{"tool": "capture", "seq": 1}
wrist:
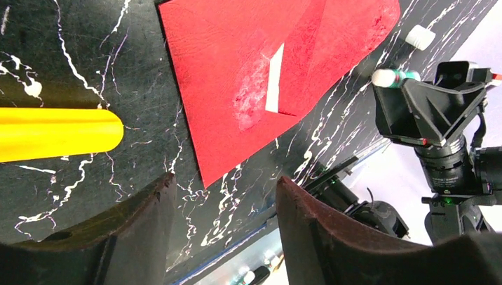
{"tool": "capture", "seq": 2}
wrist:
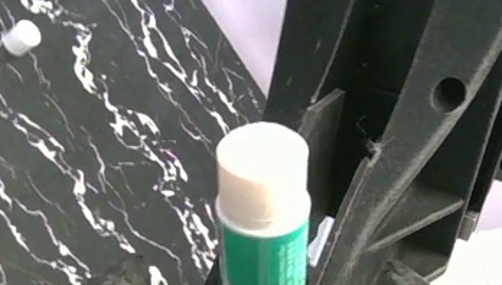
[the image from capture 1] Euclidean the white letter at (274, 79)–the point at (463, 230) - 365mm.
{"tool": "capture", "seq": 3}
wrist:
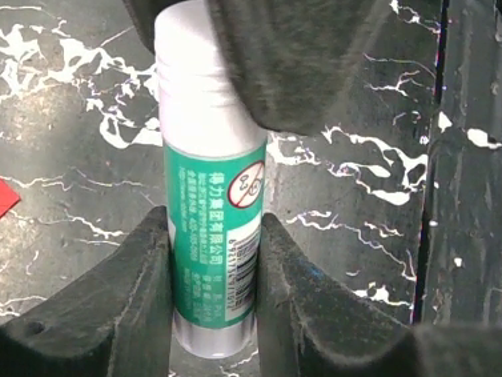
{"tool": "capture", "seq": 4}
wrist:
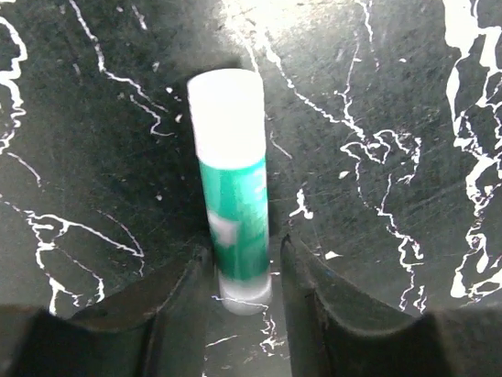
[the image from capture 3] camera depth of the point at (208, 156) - 100mm.
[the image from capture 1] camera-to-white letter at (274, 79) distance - 214mm.
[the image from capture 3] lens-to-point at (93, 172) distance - 327mm.
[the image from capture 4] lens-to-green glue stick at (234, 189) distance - 118mm.
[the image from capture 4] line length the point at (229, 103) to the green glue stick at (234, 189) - 27mm.
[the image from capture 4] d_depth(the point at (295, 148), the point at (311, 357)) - 56mm.
